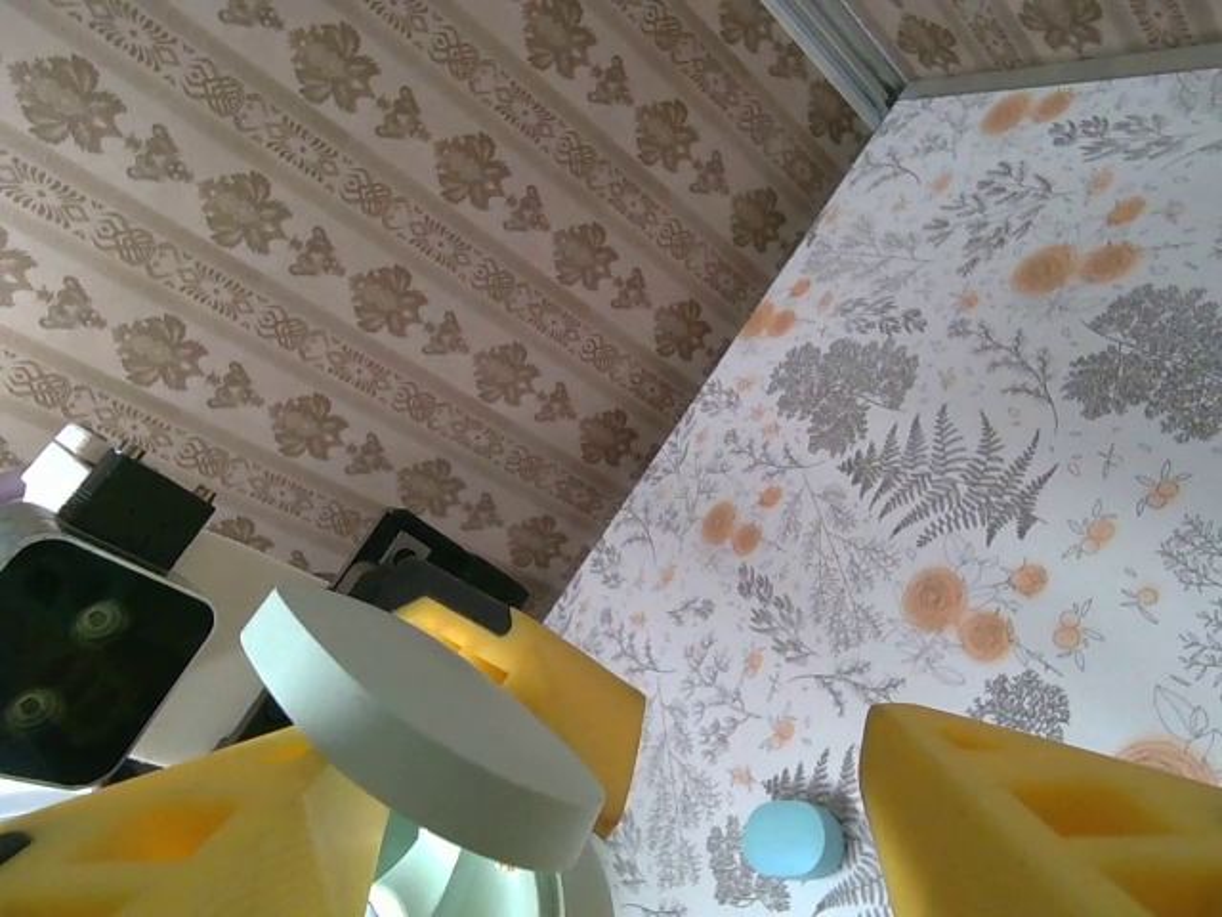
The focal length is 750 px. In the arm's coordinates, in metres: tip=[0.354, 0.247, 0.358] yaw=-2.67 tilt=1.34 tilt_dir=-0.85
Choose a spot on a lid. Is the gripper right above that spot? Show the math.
Lid: pixel (422, 734)
Going straight down, the gripper lands at: (626, 742)
Offset right in the picture ≈ 0.004 m
Offset up in the picture ≈ -0.010 m
Picture right, in the arm's axes = (cos(yaw), sin(yaw)) = (cos(-2.67), sin(-2.67)) = (-0.891, -0.454)
Picture up, in the arm's axes = (-sin(yaw), cos(yaw)) = (0.454, -0.891)
Move = offset right · picture right + offset up · picture up = 0.004 · (-0.891, -0.454) + (-0.010) · (0.454, -0.891) = (-0.008, 0.007) m
New position = tip + move = (0.354, 0.247) + (-0.008, 0.007) = (0.346, 0.254) m
Length of the move = √((-0.008)² + 0.007²) = 0.011 m
Lined up (within 0.02 m)? 0.011 < 0.02, so yes
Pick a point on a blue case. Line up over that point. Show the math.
Blue case: pixel (793, 837)
Going straight down, the gripper lands at: (626, 742)
Offset right in the picture ≈ -0.198 m (as if seen from straight overhead; perspective puts the point's pixel right of the landing spot)
Offset up in the picture ≈ 0.108 m (as if seen from straight overhead; perspective puts the point's pixel below the landing spot)
Picture right, in the arm's axes = (cos(yaw), sin(yaw)) = (cos(-2.67), sin(-2.67)) = (-0.891, -0.454)
Picture up, in the arm's axes = (-sin(yaw), cos(yaw)) = (0.454, -0.891)
Move = offset right · picture right + offset up · picture up = -0.198 · (-0.891, -0.454) + 0.108 · (0.454, -0.891) = (0.225, -0.006) m
New position = tip + move = (0.354, 0.247) + (0.225, -0.006) = (0.579, 0.241) m
Length of the move = √(0.225² + (-0.006)²) = 0.225 m
Lined up already (within 0.02 m)? 0.225 ≥ 0.02, so no
